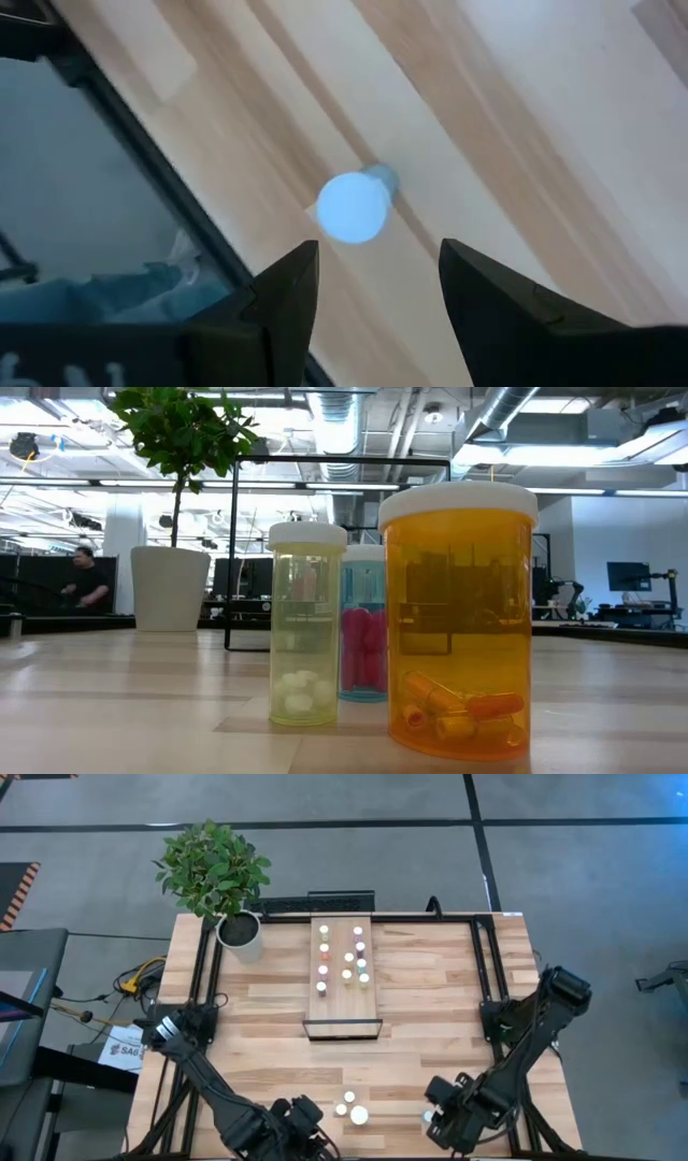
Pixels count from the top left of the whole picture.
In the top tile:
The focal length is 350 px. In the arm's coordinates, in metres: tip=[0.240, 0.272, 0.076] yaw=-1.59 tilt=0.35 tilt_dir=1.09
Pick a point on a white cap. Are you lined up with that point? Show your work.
White cap: pixel (353, 207)
Going straight down, the gripper lands at: (417, 200)
Error right in the image ≈ -0.014 m
Error up in the image ≈ 0.010 m (measured parallel to the ground, though from here the point appears below the landing spot)
Image right, in the arm's axes = (cos(yaw), sin(yaw)) = (cos(-1.59), sin(-1.59)) = (-0.019, -1.000)
Image up, in the arm's axes = (-sin(yaw), cos(yaw)) = (1.000, -0.019)
Move = error right * image right + error up * image up = -0.014 * (-0.019, -1.000) + 0.010 * (1.000, -0.019) = (0.010, 0.014) m
Target = tip + move = (0.240, 0.272) + (0.010, 0.014) = (0.250, 0.286) m
Distance to move = sqrt(0.010^2 + 0.014^2) = 0.017 m
Lined up (within 0.02 m)? 0.017 < 0.02, so yes
